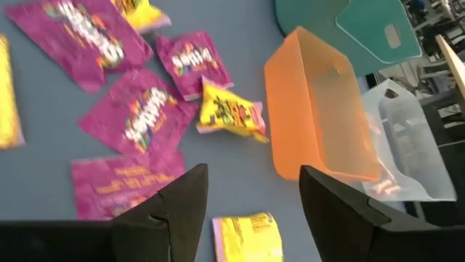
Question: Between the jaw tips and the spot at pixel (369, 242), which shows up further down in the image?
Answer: the spot at pixel (369, 242)

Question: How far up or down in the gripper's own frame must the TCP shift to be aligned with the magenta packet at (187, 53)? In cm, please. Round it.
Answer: up by 5

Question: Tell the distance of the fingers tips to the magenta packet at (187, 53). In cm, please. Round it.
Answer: 18

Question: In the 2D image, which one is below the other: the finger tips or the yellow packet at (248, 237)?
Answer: the yellow packet at (248, 237)

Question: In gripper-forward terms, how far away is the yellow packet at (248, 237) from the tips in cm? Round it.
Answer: 7

